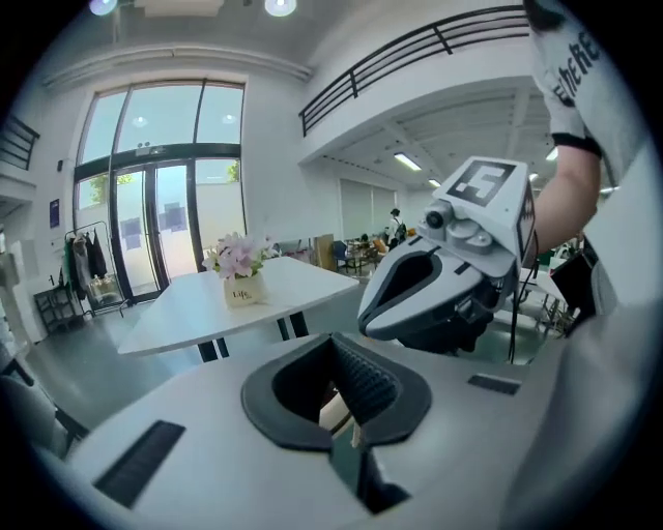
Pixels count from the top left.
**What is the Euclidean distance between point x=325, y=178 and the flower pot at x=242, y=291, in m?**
roughly 3.702 m

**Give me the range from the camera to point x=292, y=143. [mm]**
roughly 2833 mm

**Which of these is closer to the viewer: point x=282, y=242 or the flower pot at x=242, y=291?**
the flower pot at x=242, y=291

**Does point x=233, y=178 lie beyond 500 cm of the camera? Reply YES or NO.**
NO

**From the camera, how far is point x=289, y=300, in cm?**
roughly 41.1 cm

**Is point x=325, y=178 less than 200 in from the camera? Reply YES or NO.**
YES

